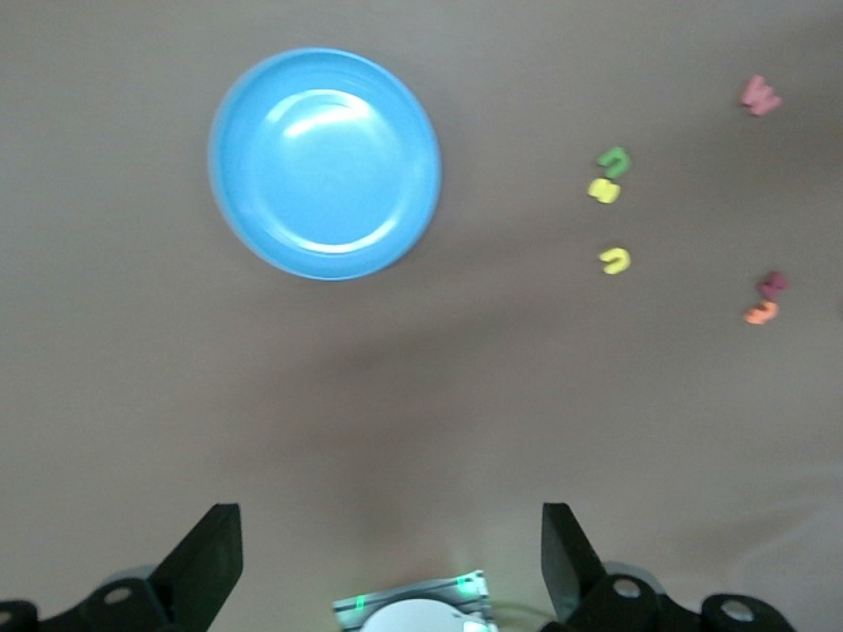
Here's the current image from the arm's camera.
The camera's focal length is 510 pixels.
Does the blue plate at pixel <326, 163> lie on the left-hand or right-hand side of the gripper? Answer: left
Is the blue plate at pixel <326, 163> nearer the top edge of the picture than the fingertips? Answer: yes
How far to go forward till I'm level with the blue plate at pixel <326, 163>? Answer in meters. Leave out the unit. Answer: 0.32
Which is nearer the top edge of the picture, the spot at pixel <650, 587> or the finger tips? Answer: the finger tips
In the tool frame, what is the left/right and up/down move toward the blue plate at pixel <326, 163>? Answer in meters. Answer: 0.08 left, 0.18 up
